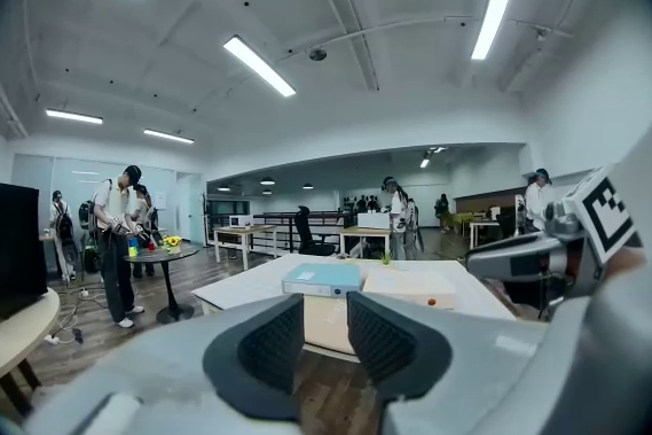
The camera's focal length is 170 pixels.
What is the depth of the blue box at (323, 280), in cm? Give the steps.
Physical span ≈ 32.4 cm
Opposite edges: (282, 280), (361, 280)
Span in the image = 361 - 282 = 79 px
Distance from the camera = focal length × physical span / span in the image = 170 × 32.4 / 79 = 69.7 cm
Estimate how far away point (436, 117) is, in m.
2.413
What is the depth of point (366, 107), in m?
2.923
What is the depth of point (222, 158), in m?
4.671
